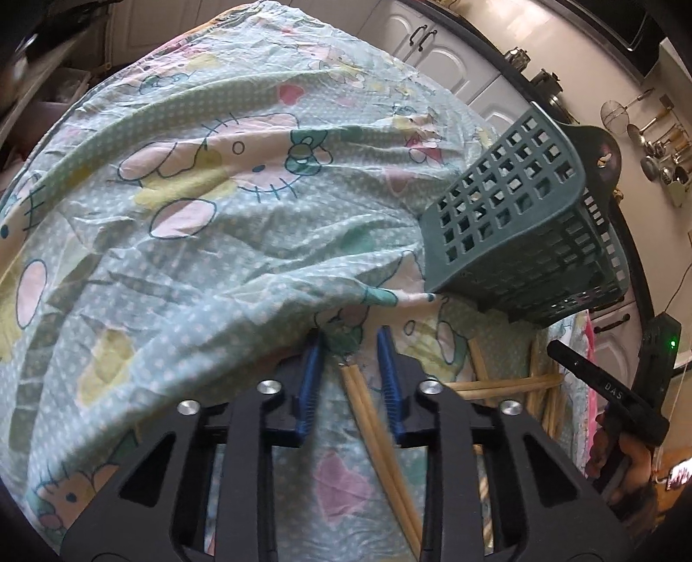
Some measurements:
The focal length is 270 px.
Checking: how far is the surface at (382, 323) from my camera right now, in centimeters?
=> Maybe 13.7 cm.
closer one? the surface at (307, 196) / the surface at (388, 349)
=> The surface at (388, 349) is the nearer one.
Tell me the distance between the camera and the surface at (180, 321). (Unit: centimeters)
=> I'd estimate 8.3 cm.
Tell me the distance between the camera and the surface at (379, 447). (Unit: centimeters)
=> 10.7 cm, roughly.
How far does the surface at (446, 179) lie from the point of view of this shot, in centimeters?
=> About 22.2 cm from the camera.
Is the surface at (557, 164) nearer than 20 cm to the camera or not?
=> Yes
